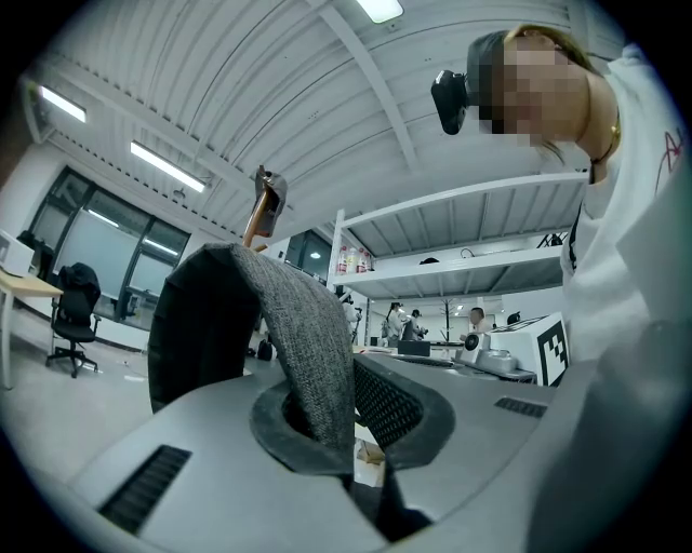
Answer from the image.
Query: How far away does point (423, 164) sit from the point where this was shot (metres)? Digits only.
Result: 1.52
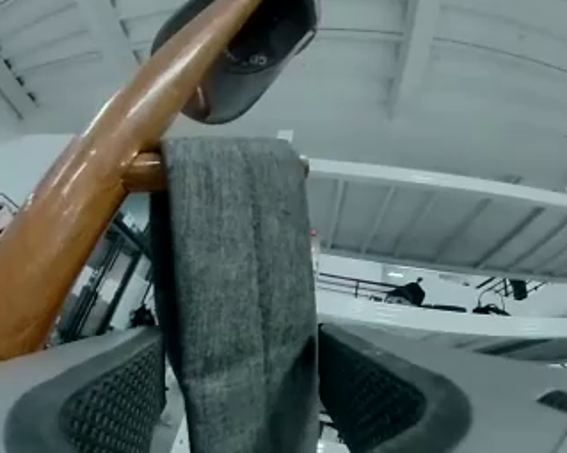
Query: How far away does the strap seen at (247, 317) sit from the point where this was shot (metres)? Digits only.
Result: 0.09
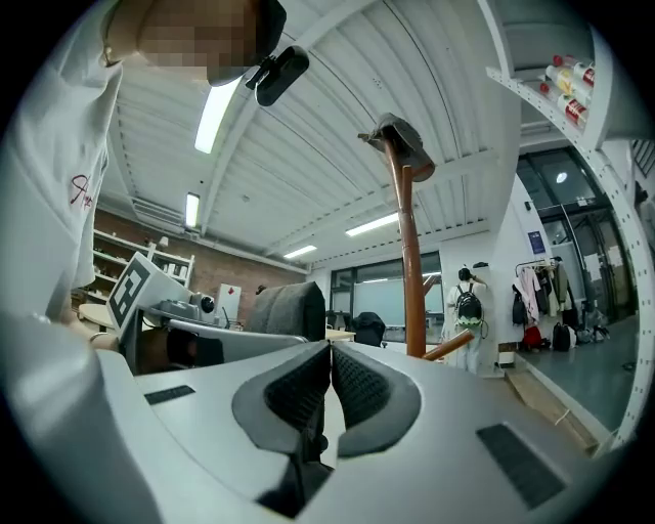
Query: How far away does point (206, 348) sit from the point where this was shot (metres)? Digits only.
Result: 0.08
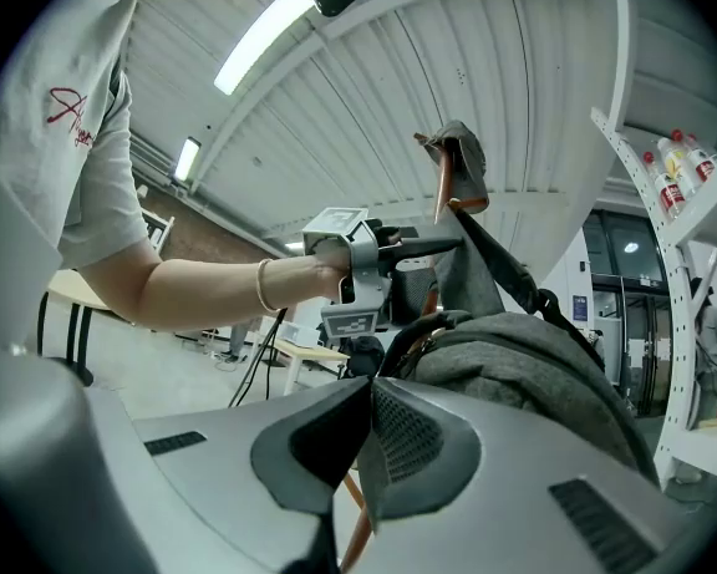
Query: How far away does point (352, 362) sit from the point where this was shot (metres)? Digits only.
Result: 2.85
